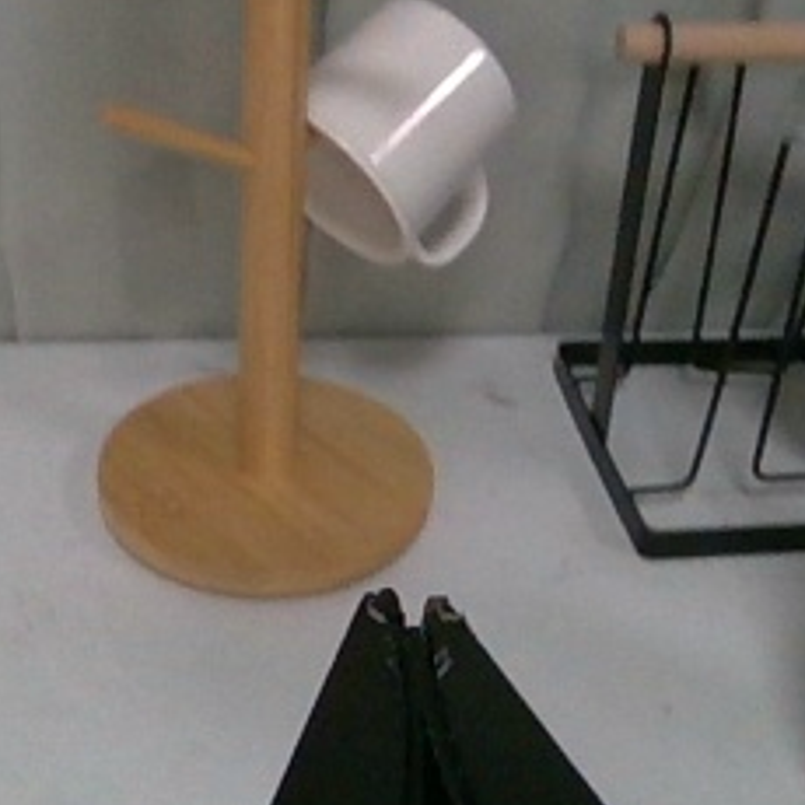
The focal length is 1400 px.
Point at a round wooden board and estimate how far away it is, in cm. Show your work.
Position in the image: (316, 526)
Endpoints: (99, 488), (432, 488)
Size in the image = 432 - 99 = 333 px
Physical size ~ 12.1 cm
Distance = focal length * physical size / size in the image = 1400 * 12.1 / 333 = 50.9 cm
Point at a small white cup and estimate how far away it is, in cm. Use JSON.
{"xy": [411, 99], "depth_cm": 46.1}
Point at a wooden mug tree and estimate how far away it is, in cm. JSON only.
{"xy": [264, 481], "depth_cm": 51.0}
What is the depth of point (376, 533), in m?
0.490
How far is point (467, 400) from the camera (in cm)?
58.2
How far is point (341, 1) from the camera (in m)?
0.511
